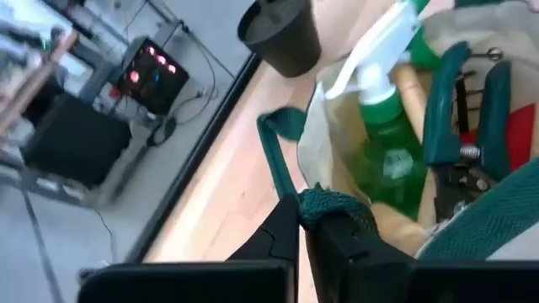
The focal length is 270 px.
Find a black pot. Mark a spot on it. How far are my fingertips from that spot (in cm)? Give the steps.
Where the fingertips would meet: at (297, 202), depth ≈ 11.0 cm
Black pot: at (283, 42), depth ≈ 37.9 cm
Ahead = object depth - fingertip depth = 37.9 - 11.0 = 26.9 cm
Right of the fingertips ≈ 0.6 cm
Down from the fingertips ≈ -17.5 cm
Total distance = √(ahead² + right² + down²) = √(26.9² + 0.6² + (-17.5)²) = 32.1 cm
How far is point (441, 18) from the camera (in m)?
0.185
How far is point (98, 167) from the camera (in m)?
2.079
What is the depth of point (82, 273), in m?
0.423
